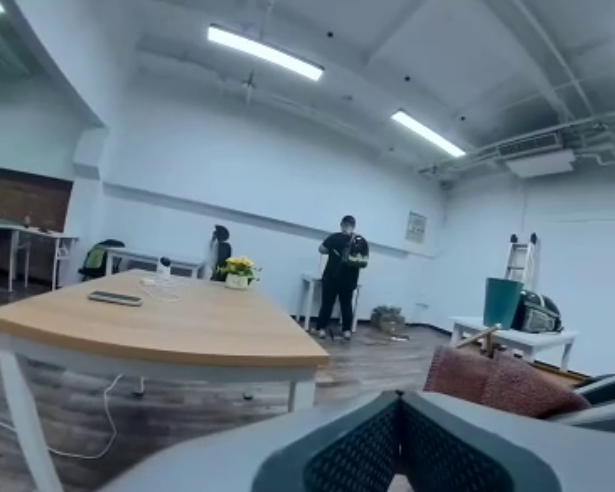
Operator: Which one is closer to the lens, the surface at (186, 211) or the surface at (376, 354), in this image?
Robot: Should be the surface at (376, 354).
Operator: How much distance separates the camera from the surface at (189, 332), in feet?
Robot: It's 2.0 ft away.
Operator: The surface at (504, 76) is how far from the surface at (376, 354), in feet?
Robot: About 11.7 ft, straight-line.
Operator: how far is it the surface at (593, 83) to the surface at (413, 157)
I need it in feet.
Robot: Best guess: 9.4 ft.
